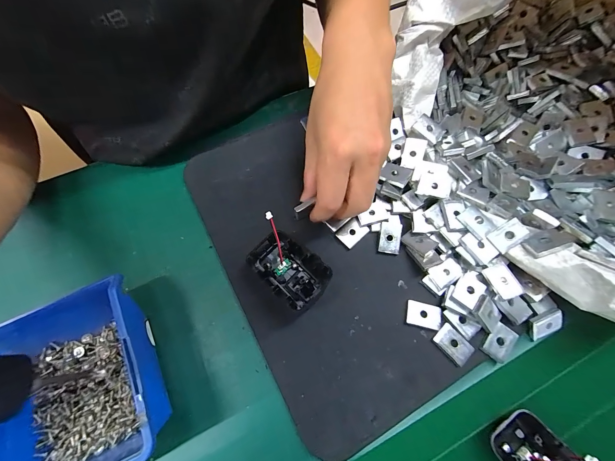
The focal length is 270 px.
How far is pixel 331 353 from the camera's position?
22.3 centimetres

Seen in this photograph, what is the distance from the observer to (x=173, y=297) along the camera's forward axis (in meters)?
0.24

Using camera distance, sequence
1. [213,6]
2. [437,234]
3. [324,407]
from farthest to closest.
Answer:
1. [437,234]
2. [324,407]
3. [213,6]

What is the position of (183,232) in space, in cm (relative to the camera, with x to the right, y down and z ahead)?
(-12.0, 0.2, 26.3)

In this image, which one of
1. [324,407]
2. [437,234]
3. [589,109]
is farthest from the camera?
[589,109]

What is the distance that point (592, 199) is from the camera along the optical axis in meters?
0.24

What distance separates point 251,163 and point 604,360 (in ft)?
1.32

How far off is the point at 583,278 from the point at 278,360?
0.801 ft

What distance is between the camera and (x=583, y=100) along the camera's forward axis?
0.28 metres

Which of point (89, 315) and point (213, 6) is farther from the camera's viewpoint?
point (89, 315)

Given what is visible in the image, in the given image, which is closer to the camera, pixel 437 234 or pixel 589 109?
pixel 437 234

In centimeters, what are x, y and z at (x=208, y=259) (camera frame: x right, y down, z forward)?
(-9.3, 2.7, 25.6)

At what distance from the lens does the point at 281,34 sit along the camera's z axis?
11.65 inches

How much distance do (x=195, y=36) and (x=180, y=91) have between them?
0.05 m

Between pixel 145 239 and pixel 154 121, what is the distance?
0.366ft

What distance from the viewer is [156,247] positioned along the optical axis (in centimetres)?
25.9

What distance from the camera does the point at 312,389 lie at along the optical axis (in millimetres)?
214

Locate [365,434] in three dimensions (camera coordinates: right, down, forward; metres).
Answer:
(0.043, 0.151, 0.202)

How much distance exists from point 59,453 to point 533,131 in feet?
1.63

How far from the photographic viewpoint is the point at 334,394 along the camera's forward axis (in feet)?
0.70

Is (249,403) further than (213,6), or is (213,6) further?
(249,403)

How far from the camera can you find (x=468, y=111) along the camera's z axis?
0.933ft

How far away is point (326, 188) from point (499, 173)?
0.17 meters
